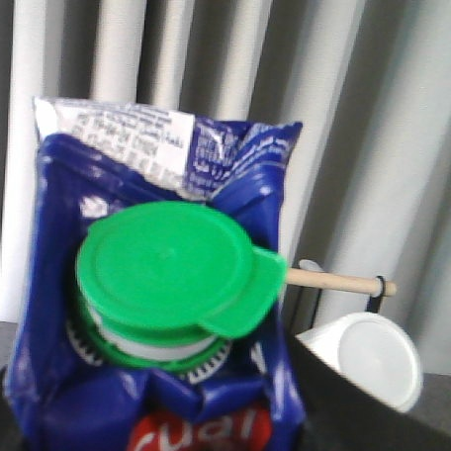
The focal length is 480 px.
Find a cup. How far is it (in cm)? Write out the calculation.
Pixel: (362, 345)
Opposite edges: (331, 322), (420, 386)
Span in pixels = √((420 − 331)² + (386 − 322)²) = 110 px
Physical span ≈ 7.5 cm
Depth = focal length × physical span ÷ span in pixels = 480 × 7.5 ÷ 110 = 32.7 cm
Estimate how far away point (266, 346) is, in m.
0.08
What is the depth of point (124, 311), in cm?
7.3
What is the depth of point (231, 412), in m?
0.08
